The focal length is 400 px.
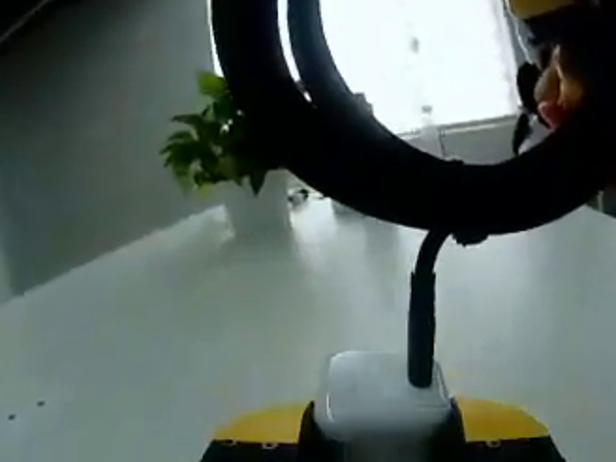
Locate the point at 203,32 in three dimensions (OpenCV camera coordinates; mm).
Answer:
(-690, -1214, 2211)

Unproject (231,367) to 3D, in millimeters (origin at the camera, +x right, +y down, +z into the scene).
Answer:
(-62, 106, 297)

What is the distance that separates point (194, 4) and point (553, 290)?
258.8 cm

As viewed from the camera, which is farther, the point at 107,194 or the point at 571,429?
the point at 107,194

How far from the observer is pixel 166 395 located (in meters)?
0.269

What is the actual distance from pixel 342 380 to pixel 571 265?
0.321 m

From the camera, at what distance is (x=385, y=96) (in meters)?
2.161

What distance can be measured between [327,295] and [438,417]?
32.1cm

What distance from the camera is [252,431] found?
9.1 centimetres

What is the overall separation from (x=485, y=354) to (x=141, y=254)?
33.50 inches

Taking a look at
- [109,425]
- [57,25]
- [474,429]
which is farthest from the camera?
[57,25]

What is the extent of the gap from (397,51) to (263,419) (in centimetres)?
232.7

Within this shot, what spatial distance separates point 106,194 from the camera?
2530 millimetres

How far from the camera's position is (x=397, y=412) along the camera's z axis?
90 mm

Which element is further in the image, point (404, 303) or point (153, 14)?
point (153, 14)

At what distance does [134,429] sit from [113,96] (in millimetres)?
2671

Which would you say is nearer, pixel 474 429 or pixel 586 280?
pixel 474 429

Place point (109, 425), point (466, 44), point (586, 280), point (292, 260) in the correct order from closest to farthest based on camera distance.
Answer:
1. point (109, 425)
2. point (586, 280)
3. point (292, 260)
4. point (466, 44)

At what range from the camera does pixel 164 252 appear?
0.867 metres

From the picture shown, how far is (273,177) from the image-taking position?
0.805 meters

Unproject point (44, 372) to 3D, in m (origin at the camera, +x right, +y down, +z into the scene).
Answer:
(-0.285, 0.147, 0.334)

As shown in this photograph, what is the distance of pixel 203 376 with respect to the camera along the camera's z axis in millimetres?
290

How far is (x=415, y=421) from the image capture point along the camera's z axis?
8.8 cm
